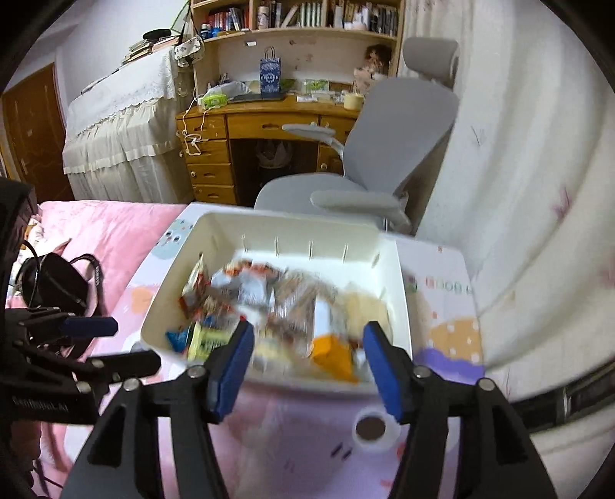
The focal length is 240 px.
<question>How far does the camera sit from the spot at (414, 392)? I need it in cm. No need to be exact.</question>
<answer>7</answer>
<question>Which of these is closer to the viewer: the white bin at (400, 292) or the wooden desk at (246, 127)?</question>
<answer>white bin</answer>
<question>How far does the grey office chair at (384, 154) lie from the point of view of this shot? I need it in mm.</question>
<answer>662</answer>
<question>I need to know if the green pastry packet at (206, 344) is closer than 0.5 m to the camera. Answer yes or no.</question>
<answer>Yes.</answer>
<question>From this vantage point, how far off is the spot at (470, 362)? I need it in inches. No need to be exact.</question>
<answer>11</answer>
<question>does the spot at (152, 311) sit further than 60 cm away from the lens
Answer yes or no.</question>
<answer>No.</answer>
